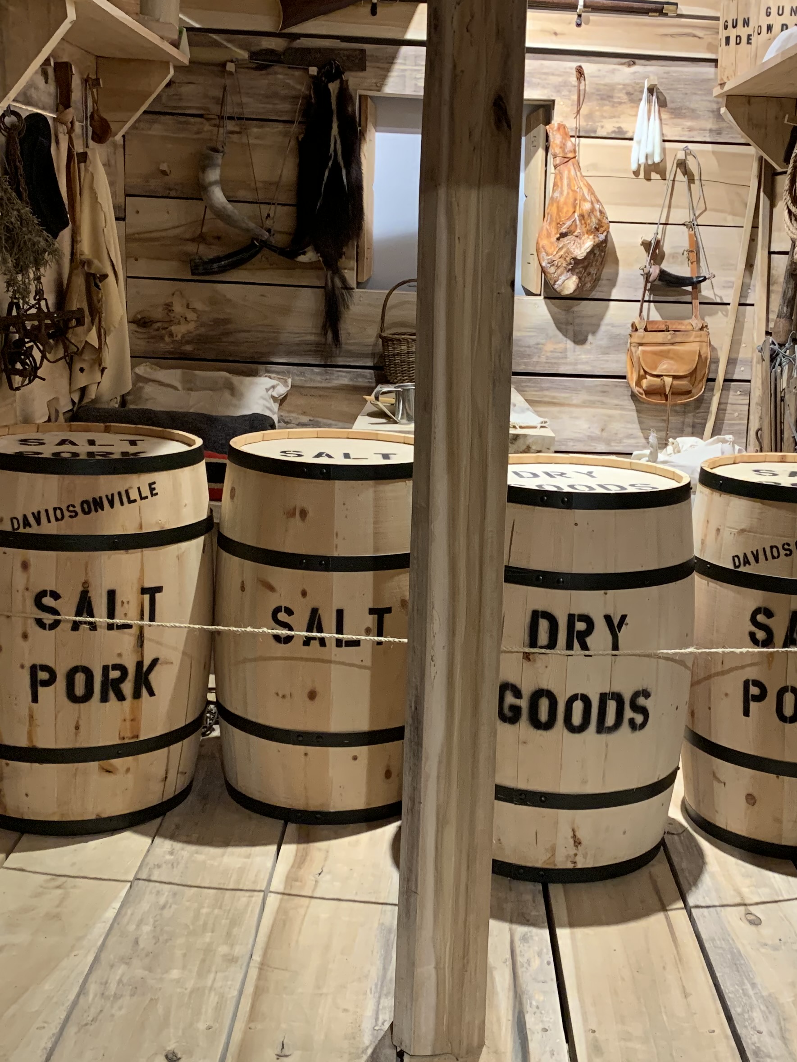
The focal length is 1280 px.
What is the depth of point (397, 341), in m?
4.395
